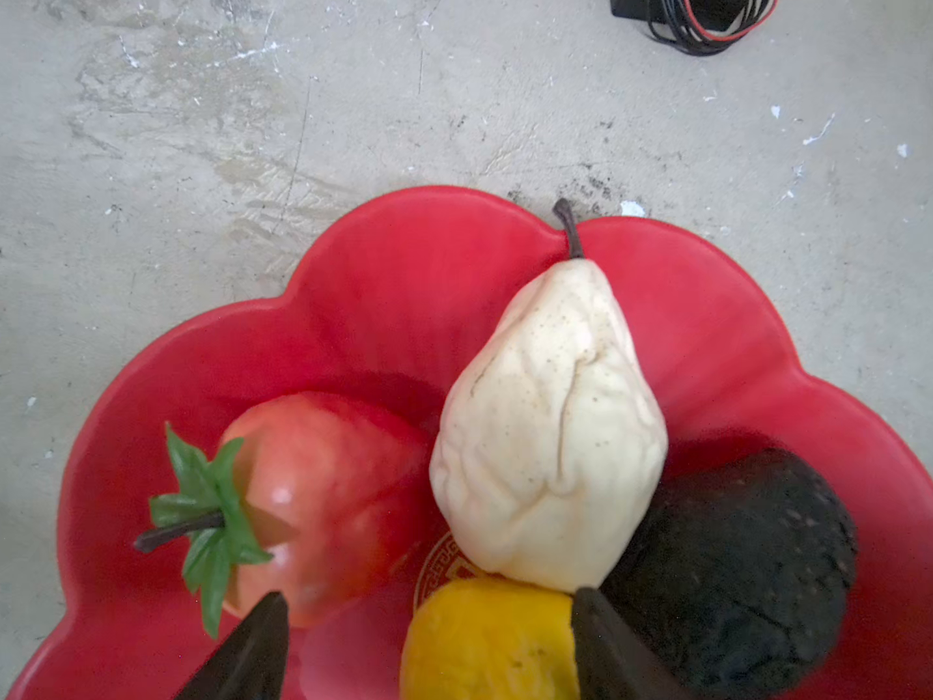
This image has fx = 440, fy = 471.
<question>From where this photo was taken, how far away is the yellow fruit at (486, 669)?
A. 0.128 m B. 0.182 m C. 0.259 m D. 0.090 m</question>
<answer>D</answer>
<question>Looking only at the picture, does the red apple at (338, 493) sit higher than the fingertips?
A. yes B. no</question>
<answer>A</answer>
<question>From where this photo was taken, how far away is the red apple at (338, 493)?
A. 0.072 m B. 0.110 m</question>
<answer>B</answer>
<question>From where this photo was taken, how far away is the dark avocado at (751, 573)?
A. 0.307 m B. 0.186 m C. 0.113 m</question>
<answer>C</answer>
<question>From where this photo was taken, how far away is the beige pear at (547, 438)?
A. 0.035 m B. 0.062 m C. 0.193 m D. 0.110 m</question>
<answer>D</answer>
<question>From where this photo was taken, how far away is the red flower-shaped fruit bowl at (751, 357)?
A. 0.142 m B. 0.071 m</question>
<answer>A</answer>
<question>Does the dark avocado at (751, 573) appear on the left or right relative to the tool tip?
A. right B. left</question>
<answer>A</answer>
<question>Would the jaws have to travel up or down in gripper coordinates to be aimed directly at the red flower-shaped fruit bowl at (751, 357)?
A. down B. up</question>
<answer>B</answer>
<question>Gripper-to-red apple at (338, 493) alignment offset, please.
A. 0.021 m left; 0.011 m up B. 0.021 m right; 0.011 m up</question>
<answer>A</answer>
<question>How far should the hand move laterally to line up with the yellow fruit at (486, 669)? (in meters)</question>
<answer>0.013 m right</answer>
